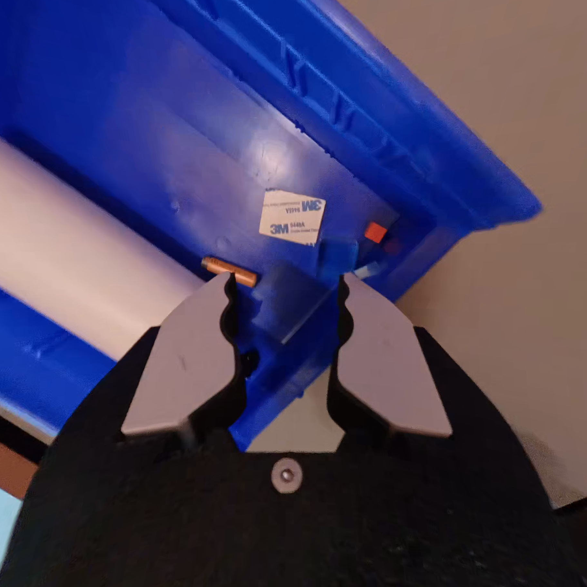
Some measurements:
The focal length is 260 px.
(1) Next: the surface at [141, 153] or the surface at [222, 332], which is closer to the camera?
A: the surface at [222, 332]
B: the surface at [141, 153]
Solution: A
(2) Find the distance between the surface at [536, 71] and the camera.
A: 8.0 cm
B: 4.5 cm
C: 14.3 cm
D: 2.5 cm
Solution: C
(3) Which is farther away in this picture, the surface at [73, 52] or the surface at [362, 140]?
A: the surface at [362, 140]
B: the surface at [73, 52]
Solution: B
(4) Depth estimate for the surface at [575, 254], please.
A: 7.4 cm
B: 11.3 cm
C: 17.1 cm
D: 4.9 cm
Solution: C
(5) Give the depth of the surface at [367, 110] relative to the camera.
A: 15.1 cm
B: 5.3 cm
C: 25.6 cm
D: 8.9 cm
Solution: D
